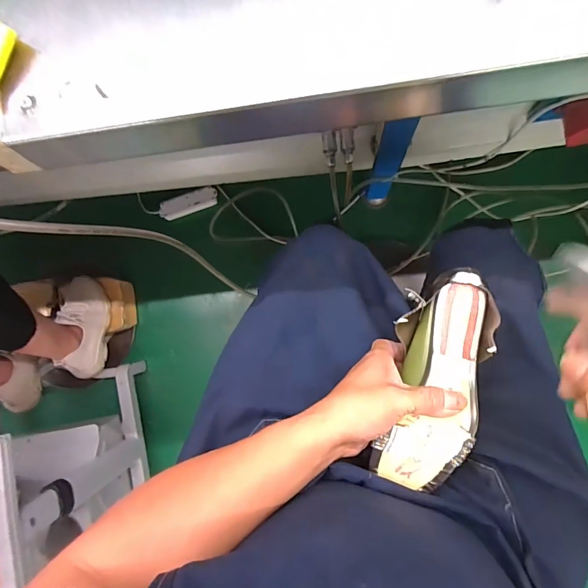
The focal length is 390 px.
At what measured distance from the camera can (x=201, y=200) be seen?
999 mm

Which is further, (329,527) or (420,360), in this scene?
(420,360)

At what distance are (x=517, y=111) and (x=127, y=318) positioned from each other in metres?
0.954

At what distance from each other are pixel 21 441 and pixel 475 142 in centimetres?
111.5

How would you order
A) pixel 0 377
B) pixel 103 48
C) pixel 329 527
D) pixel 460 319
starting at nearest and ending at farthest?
pixel 329 527, pixel 103 48, pixel 460 319, pixel 0 377

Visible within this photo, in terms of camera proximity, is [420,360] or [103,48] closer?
[103,48]

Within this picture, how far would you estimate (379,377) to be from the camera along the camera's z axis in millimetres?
354

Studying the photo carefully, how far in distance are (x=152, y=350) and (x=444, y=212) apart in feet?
2.725

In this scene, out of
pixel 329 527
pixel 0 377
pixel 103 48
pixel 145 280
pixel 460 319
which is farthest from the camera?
pixel 145 280

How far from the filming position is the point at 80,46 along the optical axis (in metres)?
0.297

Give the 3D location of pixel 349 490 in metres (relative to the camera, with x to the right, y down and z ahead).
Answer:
(0.050, 0.178, 0.351)

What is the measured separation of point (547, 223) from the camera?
79.8 cm

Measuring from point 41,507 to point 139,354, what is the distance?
0.436m

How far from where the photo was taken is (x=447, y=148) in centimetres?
77.1

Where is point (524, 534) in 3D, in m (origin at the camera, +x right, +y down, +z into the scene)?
(0.215, 0.224, 0.361)

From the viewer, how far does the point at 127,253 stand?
38.76 inches

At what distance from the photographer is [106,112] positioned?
0.288m

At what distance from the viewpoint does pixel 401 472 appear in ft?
1.208

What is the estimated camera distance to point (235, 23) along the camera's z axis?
291 mm

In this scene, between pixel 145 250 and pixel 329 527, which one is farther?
pixel 145 250

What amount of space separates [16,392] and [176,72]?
886 mm

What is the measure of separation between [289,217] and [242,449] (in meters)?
0.670

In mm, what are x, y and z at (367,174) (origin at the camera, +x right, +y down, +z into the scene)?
(149, -241, 781)
